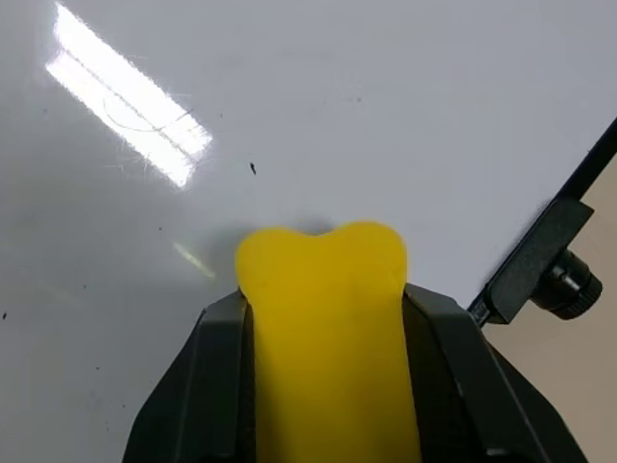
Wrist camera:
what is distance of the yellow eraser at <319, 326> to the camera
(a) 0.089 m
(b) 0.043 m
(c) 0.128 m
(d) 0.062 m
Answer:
a
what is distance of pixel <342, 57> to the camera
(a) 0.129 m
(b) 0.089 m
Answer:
a
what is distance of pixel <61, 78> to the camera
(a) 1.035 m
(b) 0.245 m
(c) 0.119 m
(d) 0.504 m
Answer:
c
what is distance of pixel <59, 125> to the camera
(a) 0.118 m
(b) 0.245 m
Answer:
a
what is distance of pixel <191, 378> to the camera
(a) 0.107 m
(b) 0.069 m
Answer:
b
